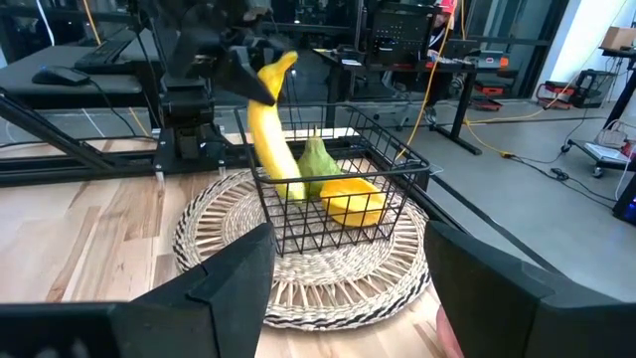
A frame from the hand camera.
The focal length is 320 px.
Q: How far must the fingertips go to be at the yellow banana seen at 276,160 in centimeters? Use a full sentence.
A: The gap from the gripper tips to the yellow banana seen at 276,160 is around 28.7 centimeters.
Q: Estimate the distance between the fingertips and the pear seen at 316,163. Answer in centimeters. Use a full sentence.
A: The distance from the fingertips to the pear seen at 316,163 is 40.7 centimeters.
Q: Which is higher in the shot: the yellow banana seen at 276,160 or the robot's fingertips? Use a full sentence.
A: In the shot, the yellow banana seen at 276,160 appears higher than the robot's fingertips.
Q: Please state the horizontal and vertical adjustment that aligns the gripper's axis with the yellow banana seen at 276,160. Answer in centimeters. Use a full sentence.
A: Aligning the claw with the yellow banana seen at 276,160 in the tool frame takes 6.8 centimeters left and 5.9 centimeters down.
